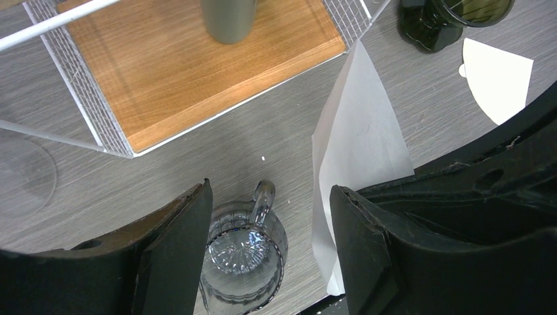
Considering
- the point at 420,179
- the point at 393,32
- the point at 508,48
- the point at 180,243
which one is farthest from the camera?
the point at 508,48

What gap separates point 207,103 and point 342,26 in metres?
0.197

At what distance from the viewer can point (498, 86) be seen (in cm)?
41.0

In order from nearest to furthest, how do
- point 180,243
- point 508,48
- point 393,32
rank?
point 180,243 < point 393,32 < point 508,48

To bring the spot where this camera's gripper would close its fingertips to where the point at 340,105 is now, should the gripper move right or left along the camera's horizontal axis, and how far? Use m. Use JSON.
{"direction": "right", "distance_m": 0.029}

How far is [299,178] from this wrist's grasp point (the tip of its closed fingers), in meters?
0.212

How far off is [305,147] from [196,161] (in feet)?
0.444

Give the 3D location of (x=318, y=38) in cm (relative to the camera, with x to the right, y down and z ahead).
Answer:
(5.1, -15.3, 36.2)

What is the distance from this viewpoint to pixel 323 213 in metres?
0.152

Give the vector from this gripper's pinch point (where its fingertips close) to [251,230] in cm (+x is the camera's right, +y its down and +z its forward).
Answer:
(-2.1, 4.7, 10.6)

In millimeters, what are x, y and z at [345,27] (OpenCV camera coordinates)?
(84, -163, 350)

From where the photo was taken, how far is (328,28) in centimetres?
36.4

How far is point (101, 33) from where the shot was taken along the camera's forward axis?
1.065ft

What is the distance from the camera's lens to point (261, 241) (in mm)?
319

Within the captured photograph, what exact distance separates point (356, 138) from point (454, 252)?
0.076 meters

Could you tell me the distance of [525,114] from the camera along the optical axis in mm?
97

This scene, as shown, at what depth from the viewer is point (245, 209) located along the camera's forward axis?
0.309m

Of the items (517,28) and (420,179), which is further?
(517,28)

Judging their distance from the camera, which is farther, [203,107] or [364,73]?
[203,107]

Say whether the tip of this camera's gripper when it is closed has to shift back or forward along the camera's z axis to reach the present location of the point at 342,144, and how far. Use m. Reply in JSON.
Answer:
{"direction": "back", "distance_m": 0.023}

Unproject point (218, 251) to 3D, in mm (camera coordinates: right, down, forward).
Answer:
(-66, 102, 310)

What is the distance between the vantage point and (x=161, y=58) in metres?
0.332

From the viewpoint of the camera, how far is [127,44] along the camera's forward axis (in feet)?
1.075

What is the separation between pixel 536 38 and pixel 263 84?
1.395 ft

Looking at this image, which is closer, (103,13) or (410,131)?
(103,13)

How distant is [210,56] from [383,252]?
1.050 ft

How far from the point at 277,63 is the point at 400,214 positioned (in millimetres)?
272
